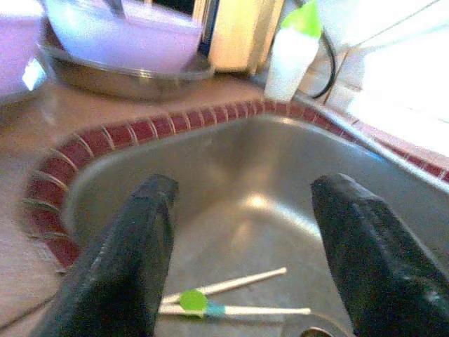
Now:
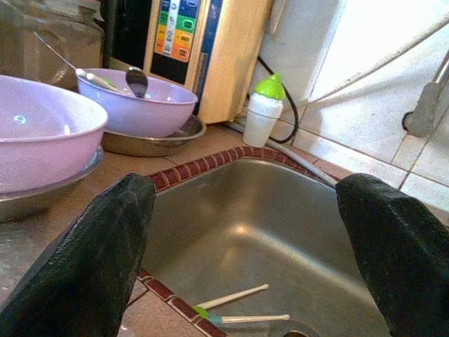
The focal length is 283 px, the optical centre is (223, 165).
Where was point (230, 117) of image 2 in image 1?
[250, 66]
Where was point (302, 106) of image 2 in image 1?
[341, 51]
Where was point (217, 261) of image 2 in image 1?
[226, 237]
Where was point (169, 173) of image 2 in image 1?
[159, 122]
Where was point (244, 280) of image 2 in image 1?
[257, 261]
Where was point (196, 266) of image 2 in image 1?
[199, 242]
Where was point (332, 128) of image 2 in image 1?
[379, 80]
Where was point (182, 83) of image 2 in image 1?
[189, 14]
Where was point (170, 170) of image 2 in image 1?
[161, 117]
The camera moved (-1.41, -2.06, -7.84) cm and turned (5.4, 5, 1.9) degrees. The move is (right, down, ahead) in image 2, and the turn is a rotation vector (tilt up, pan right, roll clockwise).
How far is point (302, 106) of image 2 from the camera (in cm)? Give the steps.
Same point in image 1: (341, 51)
Lens distortion: small
With the camera's turn undone = (341, 51) rotated by (-5.4, -5, -1.9) degrees = (307, 81)
Disparity in y = 81 − 106 = -25 px
Pixels from centre = 81 − 165 = -84 px
Depth = (focal length × move down − pixels from centre × move ahead) ÷ disparity = (283 × (-2.06) − (-84) × (-7.84)) ÷ (-25) = (-582.98 − 658.56) ÷ (-25) = -1241.54 ÷ (-25) = 49.7 cm
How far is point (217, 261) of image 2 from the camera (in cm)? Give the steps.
Same point in image 1: (226, 237)
Lens distortion: small
With the camera's turn undone = (226, 237) rotated by (-5.4, -5, -1.9) degrees = (204, 267)
Disparity in x = 204 − 217 = -13 px
Pixels from centre = 204 − 223 = -19 px
Depth = (focal length × move right − pixels from centre × move ahead) ÷ disparity = (283 × (-1.41) − (-19) × (-7.84)) ÷ (-13) = (-399.03 − 148.96) ÷ (-13) = -547.99 ÷ (-13) = 42.2 cm
